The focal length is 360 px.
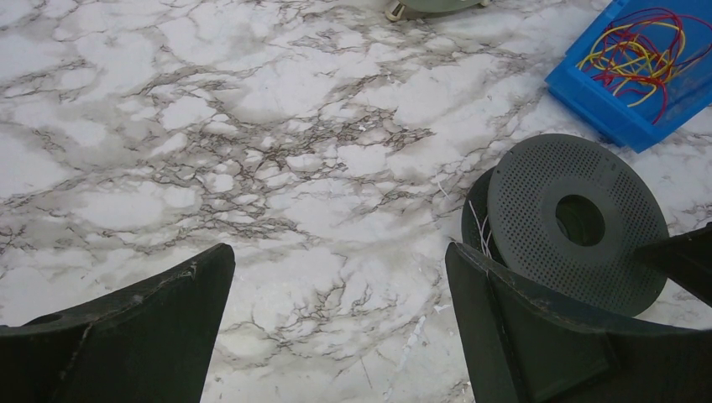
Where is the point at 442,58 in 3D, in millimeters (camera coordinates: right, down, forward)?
(113, -202, 496)

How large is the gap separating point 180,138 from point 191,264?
0.330 meters

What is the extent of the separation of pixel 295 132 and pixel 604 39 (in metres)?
0.496

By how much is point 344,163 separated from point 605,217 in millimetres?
279

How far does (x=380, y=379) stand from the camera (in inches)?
13.54

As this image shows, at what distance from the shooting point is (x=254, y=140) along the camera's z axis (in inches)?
16.14

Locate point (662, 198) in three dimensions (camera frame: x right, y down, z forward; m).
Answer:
(0.398, -0.010, 0.471)

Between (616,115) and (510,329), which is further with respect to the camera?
(616,115)

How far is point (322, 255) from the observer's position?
1.235ft

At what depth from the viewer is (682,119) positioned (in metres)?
0.413

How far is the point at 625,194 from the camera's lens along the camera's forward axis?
1.250 feet

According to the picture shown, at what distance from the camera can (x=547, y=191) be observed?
0.368m

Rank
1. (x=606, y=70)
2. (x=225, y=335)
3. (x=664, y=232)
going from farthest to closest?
(x=606, y=70)
(x=664, y=232)
(x=225, y=335)

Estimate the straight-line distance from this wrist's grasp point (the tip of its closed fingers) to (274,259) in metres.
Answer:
0.235

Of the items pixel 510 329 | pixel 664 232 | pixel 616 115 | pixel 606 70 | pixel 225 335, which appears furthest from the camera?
pixel 606 70

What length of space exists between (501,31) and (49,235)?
0.611m

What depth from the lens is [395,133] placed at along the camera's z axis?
44.2 cm

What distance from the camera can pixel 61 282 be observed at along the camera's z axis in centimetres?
33.0

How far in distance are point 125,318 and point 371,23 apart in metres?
0.506

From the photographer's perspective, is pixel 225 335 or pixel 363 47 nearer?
pixel 225 335

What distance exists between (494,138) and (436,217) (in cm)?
14.0

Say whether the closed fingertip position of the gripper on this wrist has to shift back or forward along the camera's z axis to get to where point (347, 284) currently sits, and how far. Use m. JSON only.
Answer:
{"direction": "forward", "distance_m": 0.221}

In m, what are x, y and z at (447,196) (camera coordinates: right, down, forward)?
(0.102, -0.010, 0.422)

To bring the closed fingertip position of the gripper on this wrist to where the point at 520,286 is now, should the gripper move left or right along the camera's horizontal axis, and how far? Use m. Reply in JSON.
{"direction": "right", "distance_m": 0.050}

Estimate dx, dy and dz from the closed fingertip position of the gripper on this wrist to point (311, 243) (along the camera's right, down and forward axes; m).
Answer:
(-0.042, 0.021, 0.230)

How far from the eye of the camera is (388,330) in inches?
14.21
